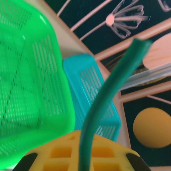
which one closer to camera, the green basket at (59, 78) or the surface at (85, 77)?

The green basket at (59, 78)

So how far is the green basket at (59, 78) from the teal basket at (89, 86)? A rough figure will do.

Approximately 28 cm

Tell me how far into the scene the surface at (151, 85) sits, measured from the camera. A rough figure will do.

Approximately 73 cm

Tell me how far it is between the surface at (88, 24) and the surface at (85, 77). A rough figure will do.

Approximately 24 cm

